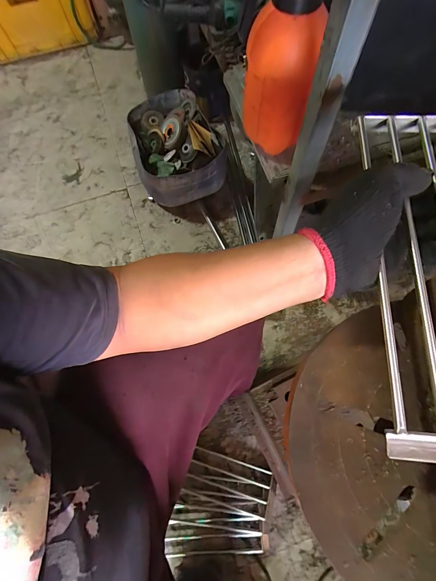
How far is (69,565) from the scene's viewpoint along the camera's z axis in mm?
263

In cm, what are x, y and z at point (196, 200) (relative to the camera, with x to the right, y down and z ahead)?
(-7.5, -31.2, 102.3)

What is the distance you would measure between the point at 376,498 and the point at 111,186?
115.0cm

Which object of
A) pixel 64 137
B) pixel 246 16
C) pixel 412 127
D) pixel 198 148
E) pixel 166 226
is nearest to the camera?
pixel 412 127

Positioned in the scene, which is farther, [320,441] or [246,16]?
[246,16]

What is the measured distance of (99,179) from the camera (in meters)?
1.105

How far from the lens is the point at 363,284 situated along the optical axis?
26.2 centimetres

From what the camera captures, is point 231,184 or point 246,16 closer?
point 246,16

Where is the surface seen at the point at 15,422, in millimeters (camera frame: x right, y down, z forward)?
(-160, 104, 233)

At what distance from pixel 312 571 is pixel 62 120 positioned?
68.04 inches

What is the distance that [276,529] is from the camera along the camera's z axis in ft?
2.380

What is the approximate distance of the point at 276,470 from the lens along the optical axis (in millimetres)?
744

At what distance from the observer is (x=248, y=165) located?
108.9 centimetres

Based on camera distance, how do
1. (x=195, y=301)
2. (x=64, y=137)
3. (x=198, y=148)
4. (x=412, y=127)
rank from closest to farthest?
1. (x=195, y=301)
2. (x=412, y=127)
3. (x=198, y=148)
4. (x=64, y=137)

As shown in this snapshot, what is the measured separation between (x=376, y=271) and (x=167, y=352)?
0.803 ft

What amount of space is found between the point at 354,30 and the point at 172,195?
0.713m

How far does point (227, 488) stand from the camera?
29.25 inches

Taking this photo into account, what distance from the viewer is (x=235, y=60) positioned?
2.368 feet

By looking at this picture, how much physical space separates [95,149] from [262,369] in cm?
105.8

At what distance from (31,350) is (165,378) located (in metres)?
0.164

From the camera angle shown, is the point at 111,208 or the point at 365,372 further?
the point at 111,208

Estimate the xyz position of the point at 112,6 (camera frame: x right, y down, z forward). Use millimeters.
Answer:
(-402, -1080, 1121)

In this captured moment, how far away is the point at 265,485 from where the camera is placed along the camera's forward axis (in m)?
0.736
